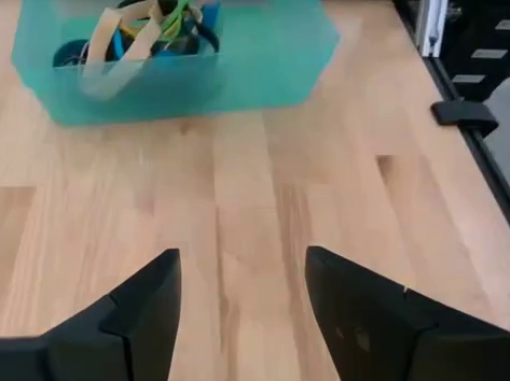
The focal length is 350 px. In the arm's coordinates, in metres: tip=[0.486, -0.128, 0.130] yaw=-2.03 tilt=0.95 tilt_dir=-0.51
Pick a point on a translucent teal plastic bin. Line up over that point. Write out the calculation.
Translucent teal plastic bin: pixel (276, 32)
Spot straight below the gripper: (209, 345)
Error right in the image: about 0.071 m
Error up in the image: about 0.323 m
Image right, in the arm's axes = (cos(yaw), sin(yaw)) = (cos(-2.03), sin(-2.03)) = (-0.443, -0.896)
Image up, in the arm's axes = (-sin(yaw), cos(yaw)) = (0.896, -0.443)
Move = error right * image right + error up * image up = 0.071 * (-0.443, -0.896) + 0.323 * (0.896, -0.443) = (0.258, -0.207) m
New position = tip + move = (0.486, -0.128) + (0.258, -0.207) = (0.744, -0.335) m
Length of the move = sqrt(0.258^2 + (-0.207)^2) = 0.331 m
Already lined up (within 0.02 m)? 0.331 >= 0.02, so no
